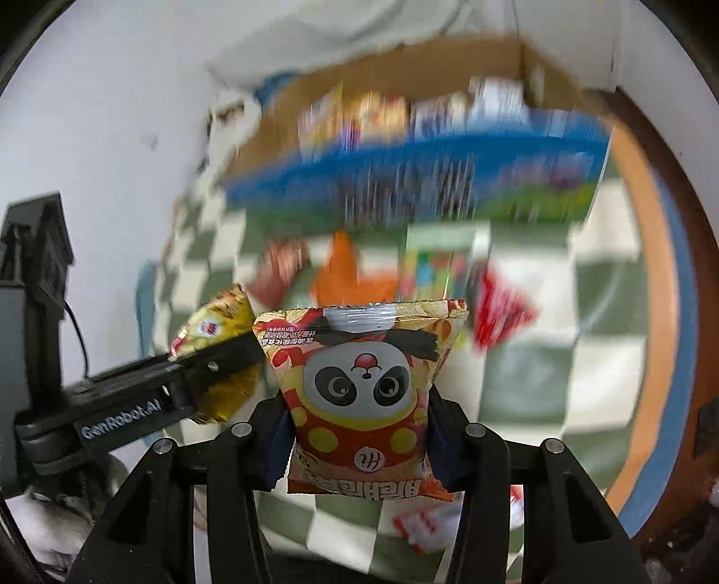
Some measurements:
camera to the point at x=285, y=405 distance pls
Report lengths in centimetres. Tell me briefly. Roughly 9.3 centimetres.
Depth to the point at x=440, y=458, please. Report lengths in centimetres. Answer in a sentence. The depth is 7.5 centimetres.
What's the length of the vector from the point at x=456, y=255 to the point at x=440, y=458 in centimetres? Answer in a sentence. The distance is about 18.2 centimetres.
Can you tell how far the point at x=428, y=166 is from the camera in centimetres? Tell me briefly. About 17.5 centimetres.
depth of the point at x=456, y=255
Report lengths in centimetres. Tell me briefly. Looks like 22.2 centimetres.
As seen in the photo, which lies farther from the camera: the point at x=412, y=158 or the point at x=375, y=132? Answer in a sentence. The point at x=375, y=132, it's more distant.
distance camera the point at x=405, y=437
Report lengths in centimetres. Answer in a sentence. The depth is 8.8 centimetres.
